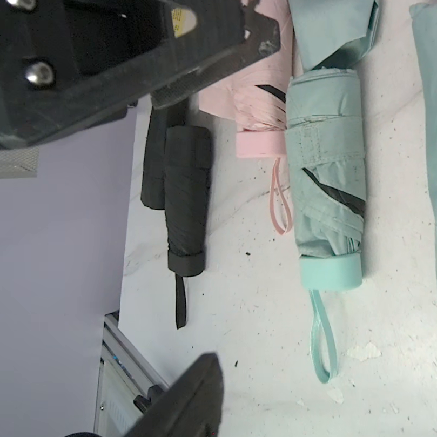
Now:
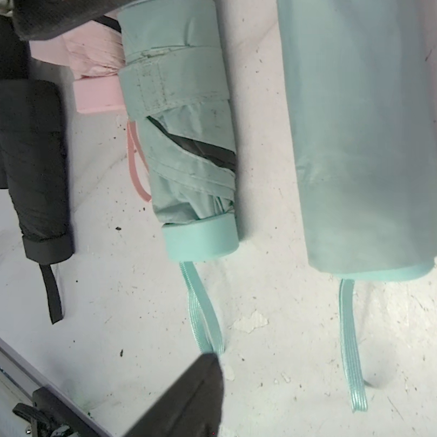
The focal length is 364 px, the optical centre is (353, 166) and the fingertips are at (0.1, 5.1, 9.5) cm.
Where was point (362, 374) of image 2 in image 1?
out of view
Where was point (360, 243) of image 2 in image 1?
out of view
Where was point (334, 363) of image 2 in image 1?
out of view
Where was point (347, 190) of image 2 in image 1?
out of view
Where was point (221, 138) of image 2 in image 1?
[357, 190]
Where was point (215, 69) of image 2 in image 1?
[358, 134]
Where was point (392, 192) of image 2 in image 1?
out of view
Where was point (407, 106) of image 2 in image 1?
out of view
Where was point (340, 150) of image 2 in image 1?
out of view
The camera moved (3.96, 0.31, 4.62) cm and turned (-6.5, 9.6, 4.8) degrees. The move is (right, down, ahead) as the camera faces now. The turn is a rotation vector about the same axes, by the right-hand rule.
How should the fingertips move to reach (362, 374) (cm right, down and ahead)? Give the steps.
Same point in image 1: out of view, so can't triangulate
Estimated depth ≈ 20.1 cm
Right of the camera ≈ 0.5 cm
Down from the camera ≈ 10.7 cm
Offset = (right, down, depth) - fingertips = (0.5, 10.7, 20.1) - (0.1, 5.1, 9.5) = (0.4, 5.6, 10.6) cm
Between the fingers? no
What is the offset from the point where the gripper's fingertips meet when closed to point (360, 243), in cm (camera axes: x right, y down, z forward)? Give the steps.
Same point in image 1: out of view, so can't triangulate
Estimated depth ≈ 15.2 cm
Right of the camera ≈ 0.3 cm
Down from the camera ≈ 3.0 cm
Offset = (right, down, depth) - fingertips = (0.3, 3.0, 15.2) - (0.1, 5.1, 9.5) = (0.2, -2.1, 5.7) cm
Between the fingers? no
